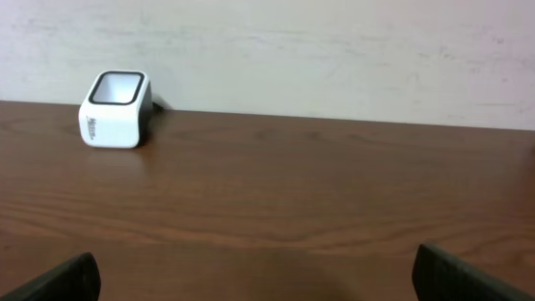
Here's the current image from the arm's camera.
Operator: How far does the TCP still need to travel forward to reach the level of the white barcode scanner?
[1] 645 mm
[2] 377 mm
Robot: 2
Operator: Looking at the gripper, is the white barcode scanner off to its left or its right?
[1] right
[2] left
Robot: 2
